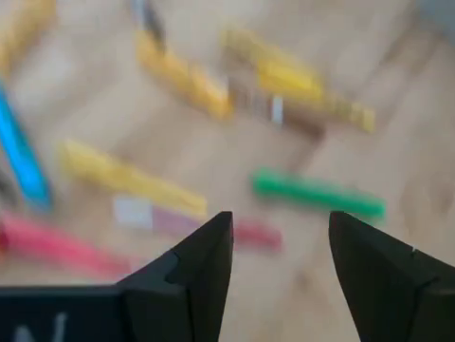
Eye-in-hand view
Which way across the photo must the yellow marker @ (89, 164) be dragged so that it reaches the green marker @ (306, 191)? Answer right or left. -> Right.
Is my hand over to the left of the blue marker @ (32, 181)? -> No.
